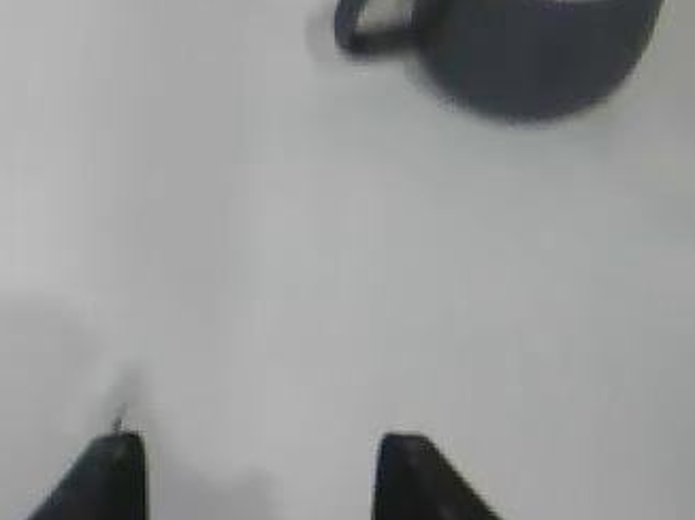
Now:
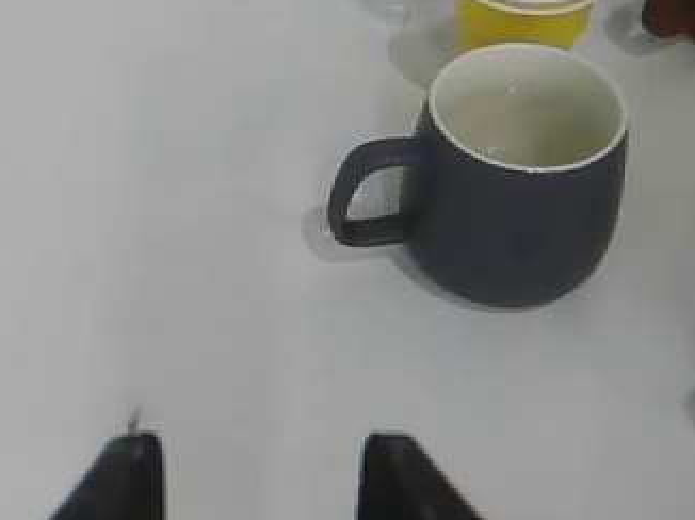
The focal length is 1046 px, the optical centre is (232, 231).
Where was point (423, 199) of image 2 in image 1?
[440, 12]
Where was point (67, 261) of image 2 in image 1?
[56, 79]
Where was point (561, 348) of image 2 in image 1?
[583, 170]
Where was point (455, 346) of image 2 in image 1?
[470, 170]
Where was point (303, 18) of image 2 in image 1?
out of view
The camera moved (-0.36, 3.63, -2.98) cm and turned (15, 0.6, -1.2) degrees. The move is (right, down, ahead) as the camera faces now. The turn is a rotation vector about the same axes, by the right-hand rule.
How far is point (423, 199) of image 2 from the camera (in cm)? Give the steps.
In image 1: (440, 12)
Lens distortion: small
With the camera's turn undone = (440, 12) rotated by (-15, -0.6, 1.2) degrees = (426, 293)
Parallax in y = 293 - 199 = 94 px
Pixels from centre = 293 - 231 = 62 px
Depth = (focal length * move down - pixels from centre * move ahead) / parallax = (1046 * 3.63 - 62 * (-2.98)) / 94 = (3796.98 - (-184.76)) / 94 = 3981.74 / 94 = 42.4 cm
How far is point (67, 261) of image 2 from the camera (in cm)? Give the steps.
In image 1: (56, 79)
Lens distortion: small
With the camera's turn undone = (56, 79) rotated by (-15, -0.6, 1.2) degrees = (46, 351)
Parallax in y = 351 - 261 = 90 px
Pixels from centre = 351 - 231 = 120 px
Depth = (focal length * move down - pixels from centre * move ahead) / parallax = (1046 * 3.63 - 120 * (-2.98)) / 90 = (3796.98 - (-357.6)) / 90 = 4154.58 / 90 = 46.2 cm
